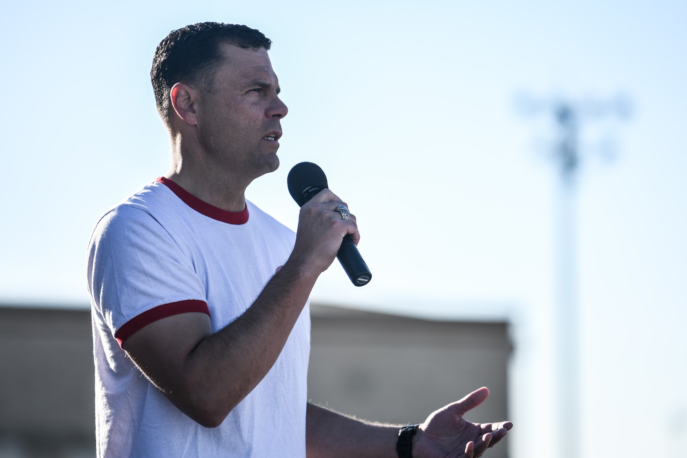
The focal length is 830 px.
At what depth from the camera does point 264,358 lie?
252 centimetres

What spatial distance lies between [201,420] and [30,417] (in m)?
21.6

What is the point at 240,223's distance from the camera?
10.5 feet

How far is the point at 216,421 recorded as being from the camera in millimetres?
2556

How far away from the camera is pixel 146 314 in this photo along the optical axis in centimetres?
253

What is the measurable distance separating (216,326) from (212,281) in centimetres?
16

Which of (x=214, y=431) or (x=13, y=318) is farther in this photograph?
(x=13, y=318)

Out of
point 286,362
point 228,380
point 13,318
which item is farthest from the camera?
point 13,318

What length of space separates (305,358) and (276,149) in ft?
2.69

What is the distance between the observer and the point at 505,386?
2457 centimetres

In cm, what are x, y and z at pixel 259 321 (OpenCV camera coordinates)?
(-26, 28, 252)

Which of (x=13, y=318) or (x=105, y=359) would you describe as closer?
(x=105, y=359)

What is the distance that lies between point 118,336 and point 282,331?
511mm

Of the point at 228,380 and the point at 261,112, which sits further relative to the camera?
the point at 261,112

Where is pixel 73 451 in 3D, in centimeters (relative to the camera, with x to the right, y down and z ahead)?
(-717, 590, 2212)

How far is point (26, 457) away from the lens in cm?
2188

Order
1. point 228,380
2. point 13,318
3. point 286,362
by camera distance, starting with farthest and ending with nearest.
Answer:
point 13,318
point 286,362
point 228,380

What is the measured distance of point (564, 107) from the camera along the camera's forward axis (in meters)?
15.6

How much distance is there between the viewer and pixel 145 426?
269 centimetres

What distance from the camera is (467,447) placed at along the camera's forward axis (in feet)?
9.53

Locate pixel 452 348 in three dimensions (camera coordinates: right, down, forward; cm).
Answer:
(326, 357, 2469)

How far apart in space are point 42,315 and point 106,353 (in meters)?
21.3

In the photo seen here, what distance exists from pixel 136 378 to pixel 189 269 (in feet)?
1.33
